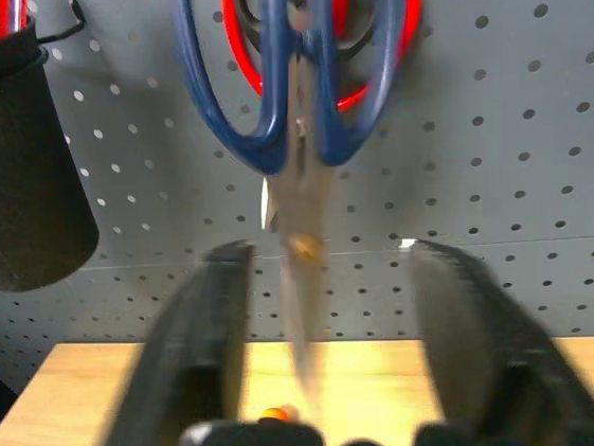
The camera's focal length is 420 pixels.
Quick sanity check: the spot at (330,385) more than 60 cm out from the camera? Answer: No
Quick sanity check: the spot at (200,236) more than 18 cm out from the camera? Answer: Yes
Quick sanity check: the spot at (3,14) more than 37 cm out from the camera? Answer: No
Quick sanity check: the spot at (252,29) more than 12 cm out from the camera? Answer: Yes
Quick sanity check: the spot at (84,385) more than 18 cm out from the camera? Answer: Yes
